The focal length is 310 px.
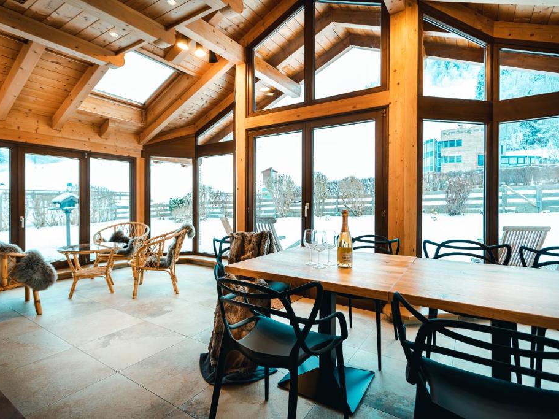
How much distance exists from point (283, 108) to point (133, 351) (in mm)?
3320

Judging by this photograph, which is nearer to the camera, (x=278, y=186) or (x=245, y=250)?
(x=245, y=250)

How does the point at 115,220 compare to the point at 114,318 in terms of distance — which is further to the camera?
the point at 115,220

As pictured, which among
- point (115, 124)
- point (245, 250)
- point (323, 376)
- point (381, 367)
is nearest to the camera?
point (323, 376)

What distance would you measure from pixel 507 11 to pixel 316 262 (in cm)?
374

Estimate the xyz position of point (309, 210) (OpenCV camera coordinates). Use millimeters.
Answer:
(384, 8, 4021)

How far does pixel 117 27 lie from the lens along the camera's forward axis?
3090 millimetres

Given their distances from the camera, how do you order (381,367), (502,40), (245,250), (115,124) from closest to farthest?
(381,367) → (245,250) → (502,40) → (115,124)

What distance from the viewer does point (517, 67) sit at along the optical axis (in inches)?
141

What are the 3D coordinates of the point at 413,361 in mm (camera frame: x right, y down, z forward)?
(480, 546, 1133)

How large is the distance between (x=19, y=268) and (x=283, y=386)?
286 cm

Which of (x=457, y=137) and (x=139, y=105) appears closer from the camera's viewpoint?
(x=457, y=137)

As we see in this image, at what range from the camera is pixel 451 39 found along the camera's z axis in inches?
143

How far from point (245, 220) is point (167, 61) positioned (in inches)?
101

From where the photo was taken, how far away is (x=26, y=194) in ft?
15.0

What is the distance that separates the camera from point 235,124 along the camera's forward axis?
4705 mm

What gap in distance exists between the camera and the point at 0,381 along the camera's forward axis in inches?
78.4

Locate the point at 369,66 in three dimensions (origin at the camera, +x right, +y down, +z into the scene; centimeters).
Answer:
(104, -167, 365)

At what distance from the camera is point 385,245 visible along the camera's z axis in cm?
353

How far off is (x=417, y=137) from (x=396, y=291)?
2.58 metres

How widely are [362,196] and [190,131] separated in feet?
12.3

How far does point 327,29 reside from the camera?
403cm

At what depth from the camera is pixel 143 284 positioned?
14.4ft
